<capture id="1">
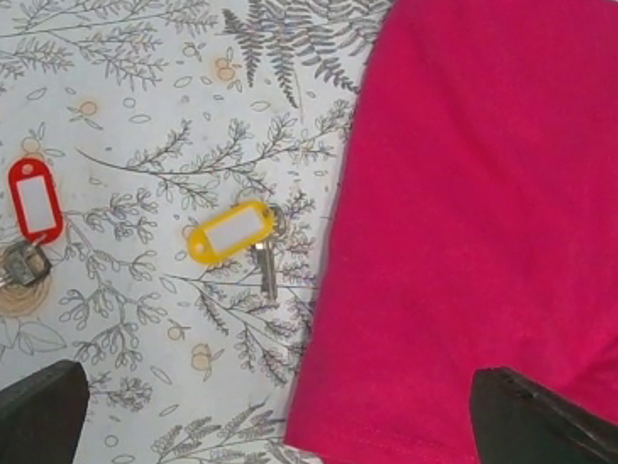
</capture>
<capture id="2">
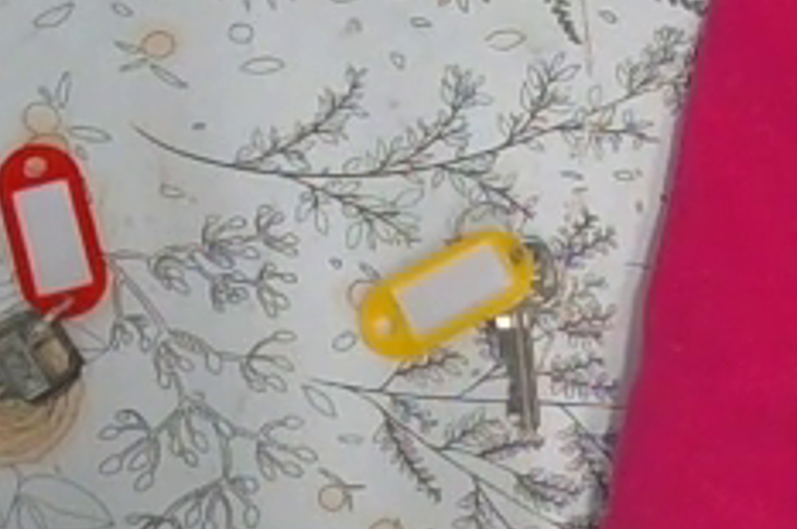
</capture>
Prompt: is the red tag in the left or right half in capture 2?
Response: Left.

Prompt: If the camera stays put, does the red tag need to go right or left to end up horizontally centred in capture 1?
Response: Right.

